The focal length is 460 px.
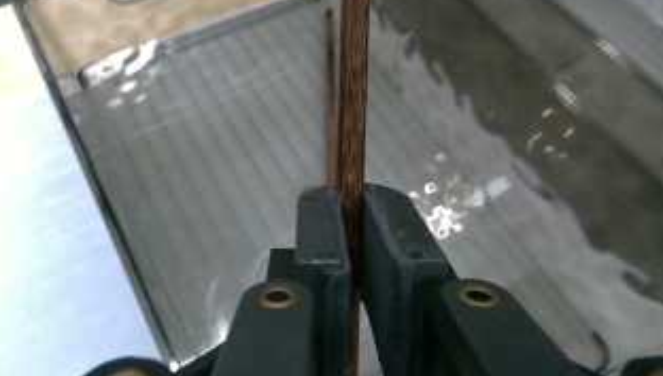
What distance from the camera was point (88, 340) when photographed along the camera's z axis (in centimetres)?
18.0

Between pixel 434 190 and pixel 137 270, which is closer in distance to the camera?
pixel 137 270

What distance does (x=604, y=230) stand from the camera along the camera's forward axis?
0.224 m

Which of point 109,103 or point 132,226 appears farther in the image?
point 109,103

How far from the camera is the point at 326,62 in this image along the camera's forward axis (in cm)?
25.8

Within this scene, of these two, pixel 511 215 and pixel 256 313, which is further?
pixel 511 215

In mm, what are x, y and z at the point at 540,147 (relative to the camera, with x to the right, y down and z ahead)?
(108, -21, 243)

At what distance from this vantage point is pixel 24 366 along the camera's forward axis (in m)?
0.173

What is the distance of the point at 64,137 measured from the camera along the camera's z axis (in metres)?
0.225

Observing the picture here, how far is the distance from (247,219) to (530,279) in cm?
13.0

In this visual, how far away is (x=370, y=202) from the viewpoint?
93 mm

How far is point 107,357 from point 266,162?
4.29 inches

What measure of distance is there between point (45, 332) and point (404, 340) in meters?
0.169

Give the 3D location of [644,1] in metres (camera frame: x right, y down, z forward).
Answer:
(0.197, -0.118, 0.298)

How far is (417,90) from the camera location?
0.255 meters

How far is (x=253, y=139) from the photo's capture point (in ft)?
0.760

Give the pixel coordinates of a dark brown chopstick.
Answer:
[351,73]

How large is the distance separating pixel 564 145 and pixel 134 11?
0.237m
